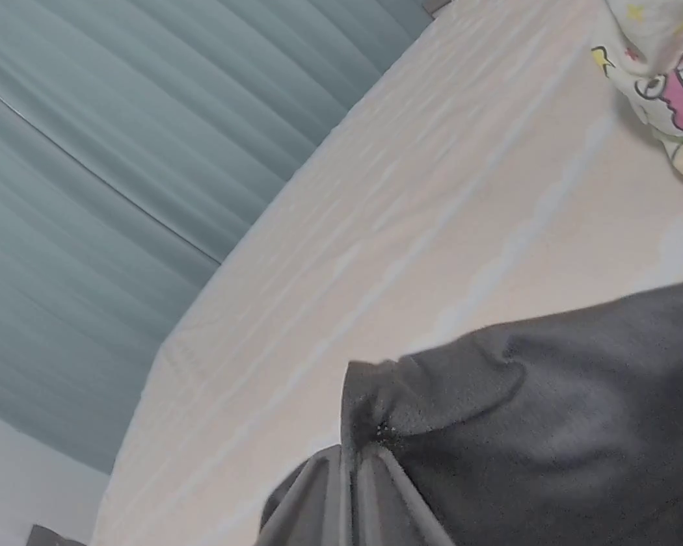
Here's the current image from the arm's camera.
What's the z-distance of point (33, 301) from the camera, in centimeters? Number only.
119.3
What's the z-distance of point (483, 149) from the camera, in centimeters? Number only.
24.3
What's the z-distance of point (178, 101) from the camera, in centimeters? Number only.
106.9
